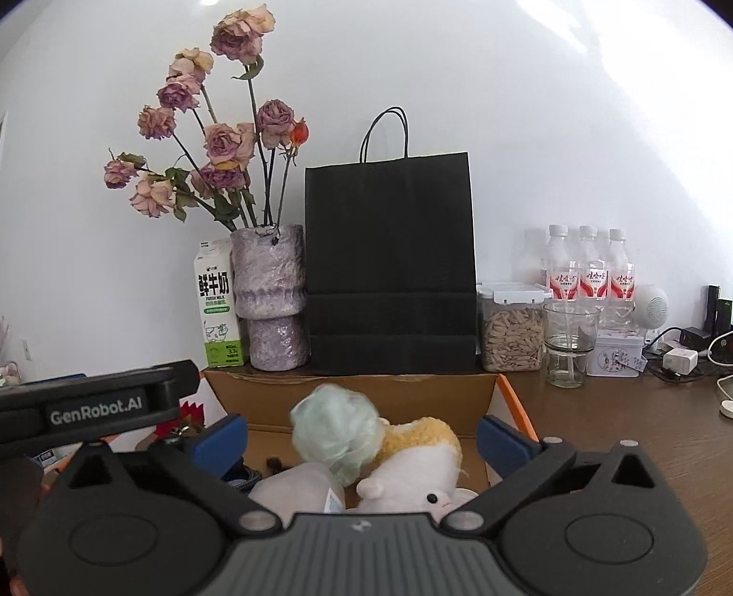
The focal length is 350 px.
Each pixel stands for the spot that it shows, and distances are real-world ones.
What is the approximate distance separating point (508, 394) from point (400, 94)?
0.547m

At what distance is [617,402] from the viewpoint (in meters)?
0.364

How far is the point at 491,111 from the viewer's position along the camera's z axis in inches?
21.48

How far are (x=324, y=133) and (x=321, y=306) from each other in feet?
1.081

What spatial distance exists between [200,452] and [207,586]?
2.39 inches

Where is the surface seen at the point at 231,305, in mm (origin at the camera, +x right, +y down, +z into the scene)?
(-241, 10, 603)

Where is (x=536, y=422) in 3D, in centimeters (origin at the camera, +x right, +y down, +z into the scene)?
(19.6, 13.9, 35.4)

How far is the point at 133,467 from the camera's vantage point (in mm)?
68

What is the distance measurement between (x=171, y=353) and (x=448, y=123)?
78.5 cm

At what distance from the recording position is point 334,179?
1.732 feet

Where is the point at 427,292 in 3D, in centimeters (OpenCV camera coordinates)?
(8.8, -0.8, 50.8)

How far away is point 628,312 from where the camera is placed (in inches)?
19.75

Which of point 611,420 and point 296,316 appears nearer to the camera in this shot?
point 611,420

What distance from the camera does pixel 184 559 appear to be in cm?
3.8

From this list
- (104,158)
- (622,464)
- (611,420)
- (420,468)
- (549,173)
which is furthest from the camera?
(104,158)

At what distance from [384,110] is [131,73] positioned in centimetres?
74.8

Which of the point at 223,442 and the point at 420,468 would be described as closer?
the point at 223,442

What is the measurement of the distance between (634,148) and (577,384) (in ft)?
1.574

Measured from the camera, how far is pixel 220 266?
594mm

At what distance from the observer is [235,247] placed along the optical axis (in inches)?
21.92

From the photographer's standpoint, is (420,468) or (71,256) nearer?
(420,468)

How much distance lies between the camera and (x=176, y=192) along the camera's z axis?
1.654 ft

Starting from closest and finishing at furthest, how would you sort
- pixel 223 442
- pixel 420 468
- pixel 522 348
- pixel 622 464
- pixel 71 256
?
pixel 622 464 < pixel 223 442 < pixel 420 468 < pixel 522 348 < pixel 71 256
